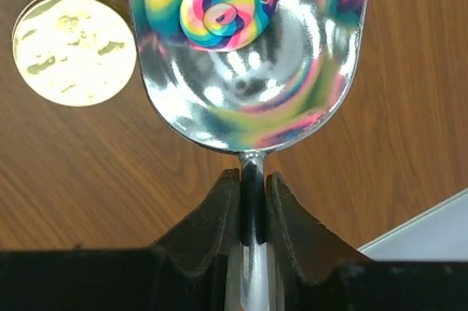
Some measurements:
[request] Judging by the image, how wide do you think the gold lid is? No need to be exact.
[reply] Approximately 8 centimetres.
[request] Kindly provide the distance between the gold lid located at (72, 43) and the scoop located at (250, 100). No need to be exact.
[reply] Approximately 23 centimetres.
